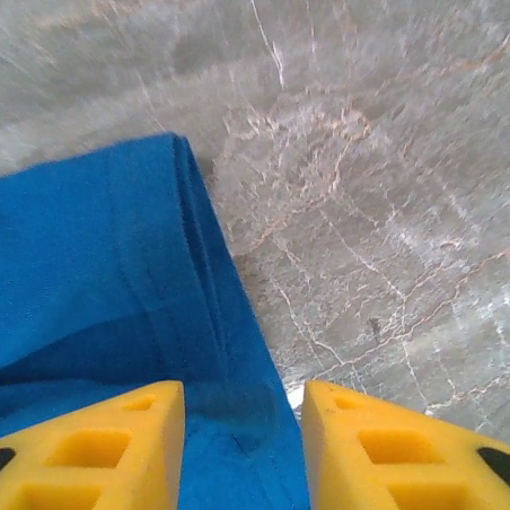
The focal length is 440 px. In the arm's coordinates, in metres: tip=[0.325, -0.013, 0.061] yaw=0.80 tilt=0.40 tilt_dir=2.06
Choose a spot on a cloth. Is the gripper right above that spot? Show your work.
Cloth: at (51, 289)
Going straight down, the gripper lands at: (227, 342)
Offset right in the image: about -0.048 m
Offset up in the image: about 0.019 m
Image right, in the arm's axes = (cos(yaw), sin(yaw)) = (cos(0.80), sin(0.80)) = (0.697, 0.717)
Image up, in the arm's axes = (-sin(yaw), cos(yaw)) = (-0.717, 0.697)
Move = offset right * image right + offset up * image up = -0.048 * (0.697, 0.717) + 0.019 * (-0.717, 0.697) = (-0.047, -0.021) m
New position = tip + move = (0.325, -0.013) + (-0.047, -0.021) = (0.278, -0.034) m
Length of the move = sqrt((-0.047)^2 + (-0.021)^2) = 0.051 m
Lined up (within 0.02 m)? 0.051 >= 0.02, so no
